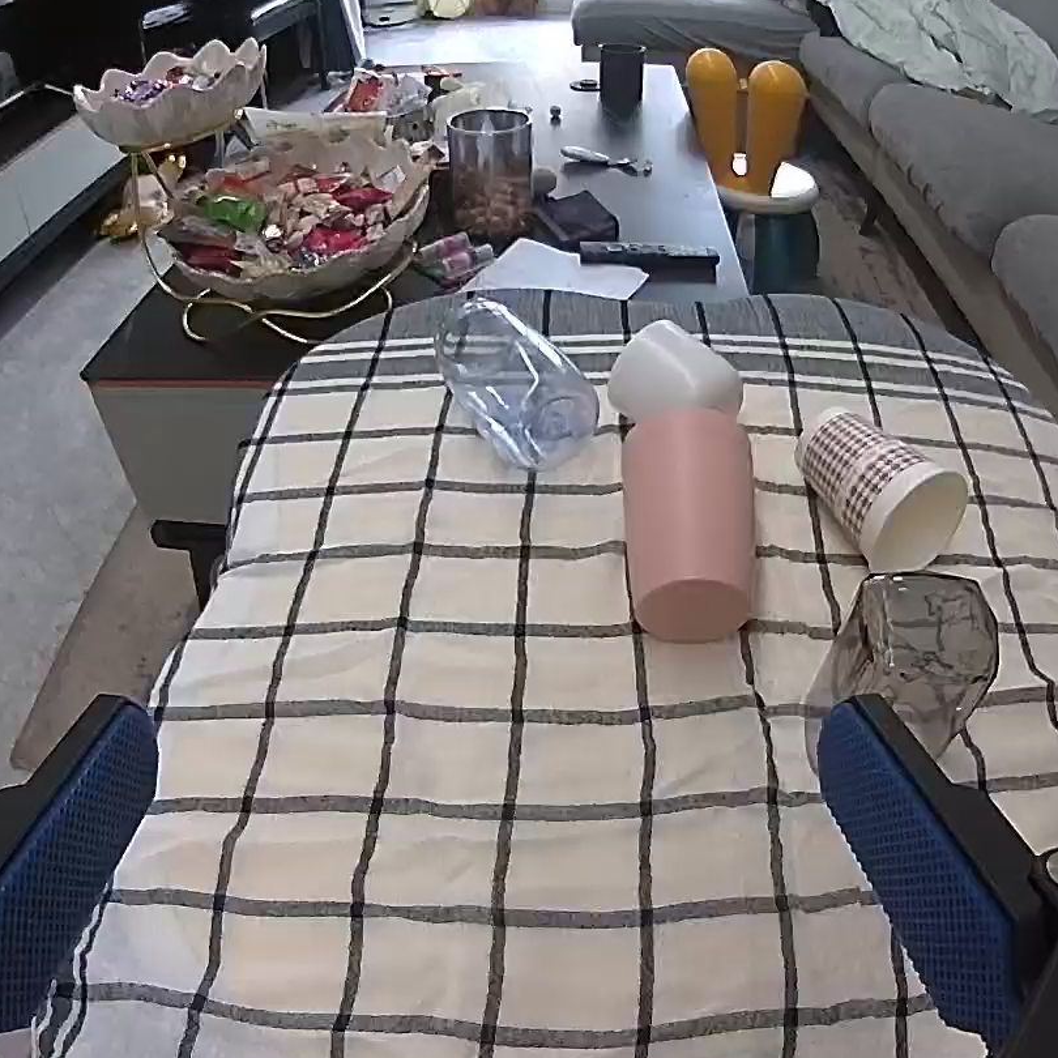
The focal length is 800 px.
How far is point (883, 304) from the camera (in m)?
1.536
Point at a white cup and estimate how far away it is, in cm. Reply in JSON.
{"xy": [666, 368], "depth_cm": 47.0}
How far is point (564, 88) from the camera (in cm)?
145.0
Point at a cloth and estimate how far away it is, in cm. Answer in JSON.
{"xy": [485, 939], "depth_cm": 28.6}
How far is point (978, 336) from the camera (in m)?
1.209
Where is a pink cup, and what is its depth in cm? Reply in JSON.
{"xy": [689, 486], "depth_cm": 39.0}
